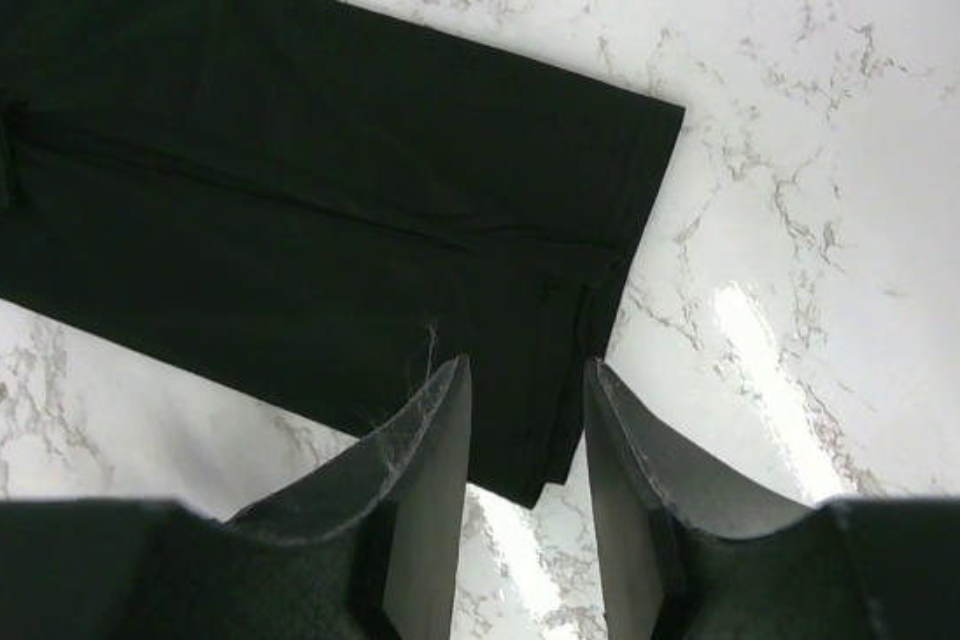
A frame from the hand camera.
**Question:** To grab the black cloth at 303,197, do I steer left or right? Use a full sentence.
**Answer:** The lateral correction needed for the black cloth at 303,197 is to the left.

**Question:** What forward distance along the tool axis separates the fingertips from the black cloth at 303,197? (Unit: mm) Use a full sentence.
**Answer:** The gripper's remaining advance to be level with the black cloth at 303,197 is 198 mm.

